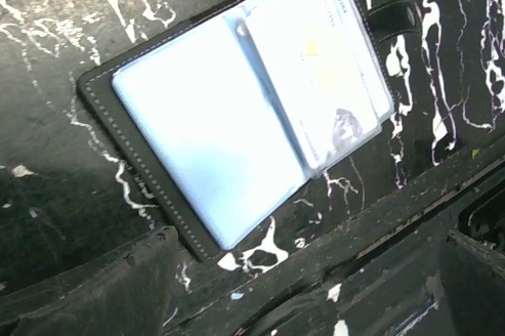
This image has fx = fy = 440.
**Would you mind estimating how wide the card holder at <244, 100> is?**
10.0 centimetres

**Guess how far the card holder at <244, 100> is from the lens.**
Close to 21.8 centimetres.

